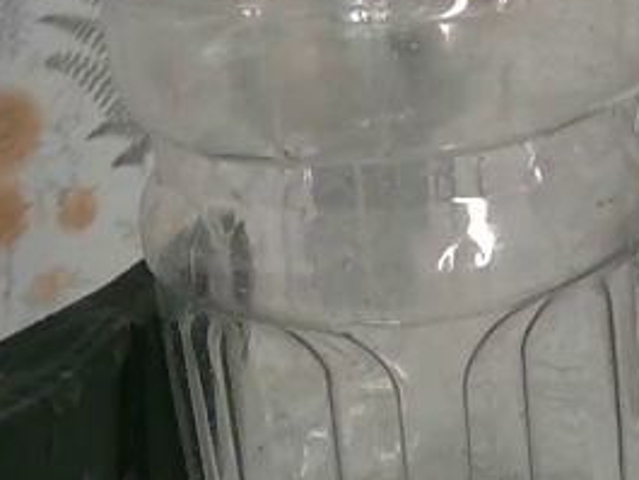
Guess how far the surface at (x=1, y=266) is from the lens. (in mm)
About 459 mm.
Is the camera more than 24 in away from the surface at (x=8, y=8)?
No.
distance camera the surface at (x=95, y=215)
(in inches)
About 17.7 in.
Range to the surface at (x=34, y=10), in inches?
About 18.4 in.
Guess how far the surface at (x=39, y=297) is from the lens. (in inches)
About 17.8 in.
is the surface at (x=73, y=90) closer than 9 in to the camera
No.
